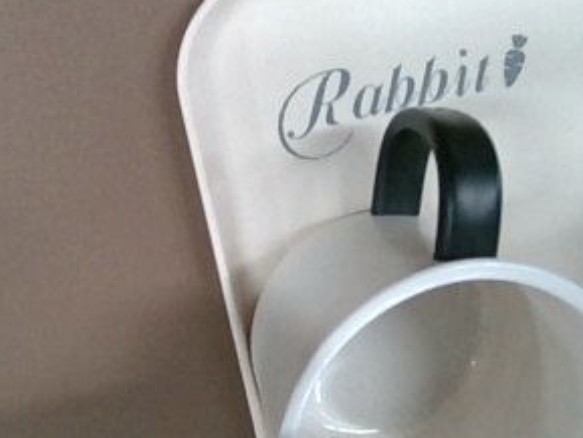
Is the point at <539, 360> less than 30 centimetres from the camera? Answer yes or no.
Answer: Yes.
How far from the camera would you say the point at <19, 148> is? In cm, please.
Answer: 24.4
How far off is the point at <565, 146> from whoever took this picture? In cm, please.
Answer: 27.3
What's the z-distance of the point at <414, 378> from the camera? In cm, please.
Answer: 28.0
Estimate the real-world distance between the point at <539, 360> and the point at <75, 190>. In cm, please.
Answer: 15.6
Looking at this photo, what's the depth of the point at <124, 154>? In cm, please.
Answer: 25.0
